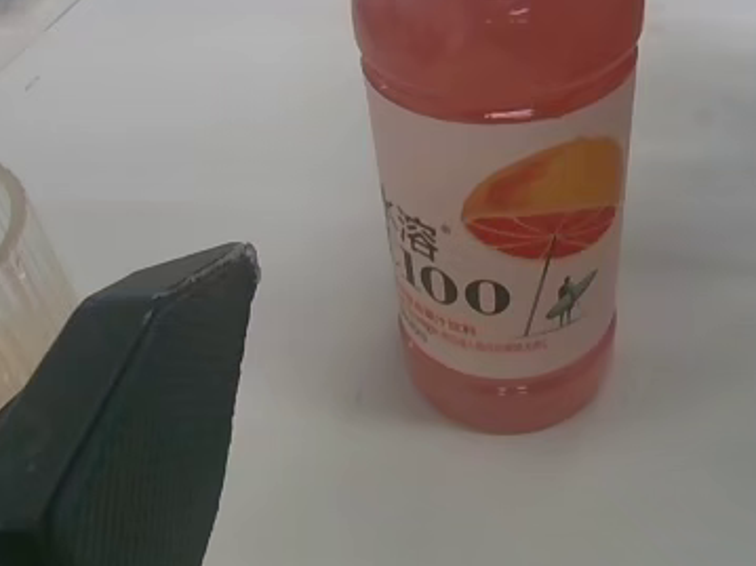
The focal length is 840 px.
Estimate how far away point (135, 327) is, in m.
0.071
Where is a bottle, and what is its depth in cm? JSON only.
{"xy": [498, 57], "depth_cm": 15.8}
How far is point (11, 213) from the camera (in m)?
0.171
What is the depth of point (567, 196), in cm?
17.9
